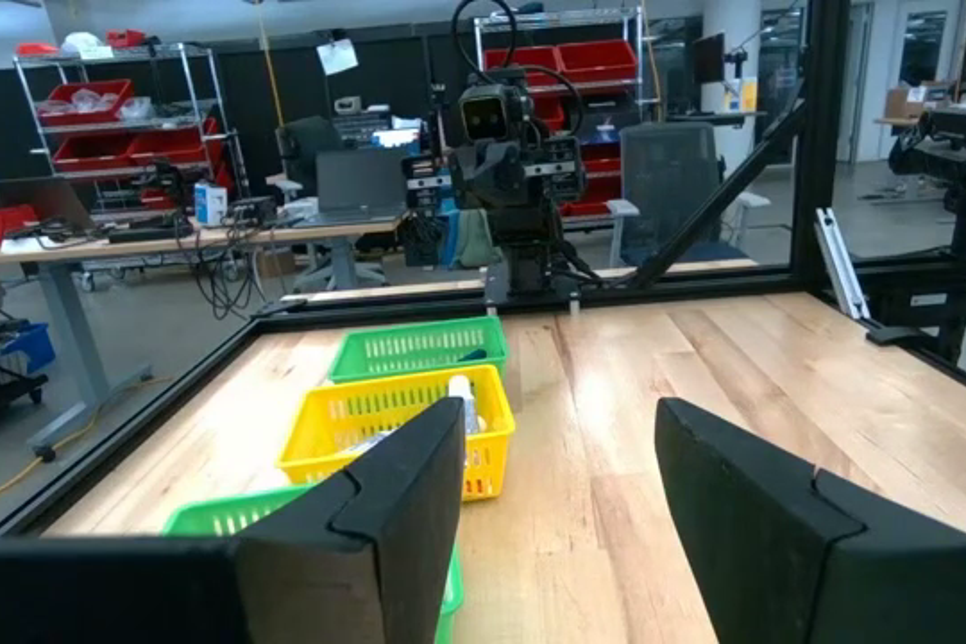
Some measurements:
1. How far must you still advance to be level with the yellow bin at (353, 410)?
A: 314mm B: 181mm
A: 314mm
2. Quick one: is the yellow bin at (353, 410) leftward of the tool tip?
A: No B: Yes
B: Yes
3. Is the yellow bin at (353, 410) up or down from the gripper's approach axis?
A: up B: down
B: down
